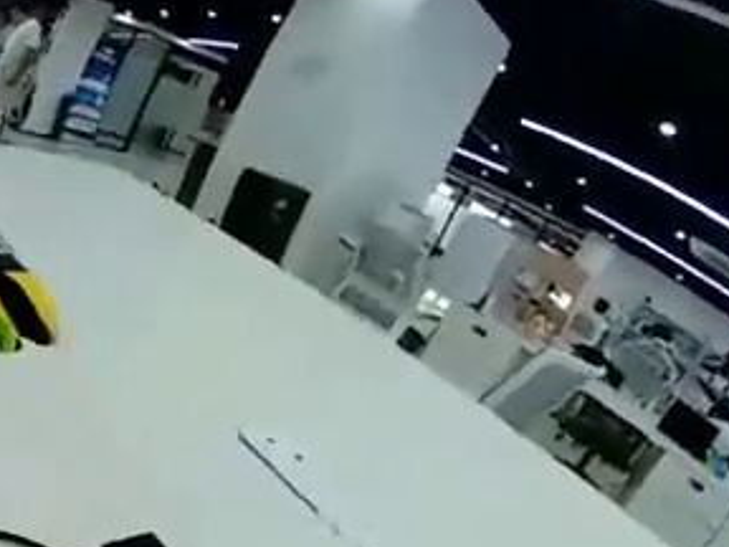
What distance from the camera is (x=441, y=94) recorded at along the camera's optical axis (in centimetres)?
322.7

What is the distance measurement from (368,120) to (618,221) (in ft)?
12.921

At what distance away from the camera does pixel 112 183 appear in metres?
1.517

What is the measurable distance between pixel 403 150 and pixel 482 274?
1.126 m

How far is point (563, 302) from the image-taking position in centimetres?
296.0

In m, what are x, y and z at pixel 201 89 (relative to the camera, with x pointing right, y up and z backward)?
(-2.016, 2.430, -6.308)

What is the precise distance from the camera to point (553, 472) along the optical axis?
84.0 centimetres

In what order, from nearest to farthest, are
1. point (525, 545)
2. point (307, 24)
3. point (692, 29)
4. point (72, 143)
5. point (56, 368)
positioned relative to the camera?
point (56, 368)
point (525, 545)
point (692, 29)
point (307, 24)
point (72, 143)

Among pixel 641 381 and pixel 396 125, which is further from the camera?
pixel 396 125

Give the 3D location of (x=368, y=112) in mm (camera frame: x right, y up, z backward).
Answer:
(20, 926, -2945)

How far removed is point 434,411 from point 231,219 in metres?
2.382

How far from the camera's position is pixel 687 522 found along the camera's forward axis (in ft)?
5.693

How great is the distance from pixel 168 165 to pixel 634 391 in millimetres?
5751

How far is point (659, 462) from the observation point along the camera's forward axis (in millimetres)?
1882

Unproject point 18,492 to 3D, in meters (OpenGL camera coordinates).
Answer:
(-0.245, -0.137, -0.292)

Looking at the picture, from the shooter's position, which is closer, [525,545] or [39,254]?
[525,545]

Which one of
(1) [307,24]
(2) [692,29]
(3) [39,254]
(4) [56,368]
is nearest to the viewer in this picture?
(4) [56,368]

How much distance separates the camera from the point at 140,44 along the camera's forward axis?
580.2cm

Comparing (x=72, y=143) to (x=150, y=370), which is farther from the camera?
(x=72, y=143)

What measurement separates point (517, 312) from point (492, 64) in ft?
5.733

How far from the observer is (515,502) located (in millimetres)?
644

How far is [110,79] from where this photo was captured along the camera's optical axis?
574.2 centimetres

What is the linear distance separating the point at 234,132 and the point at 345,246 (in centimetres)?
118.5
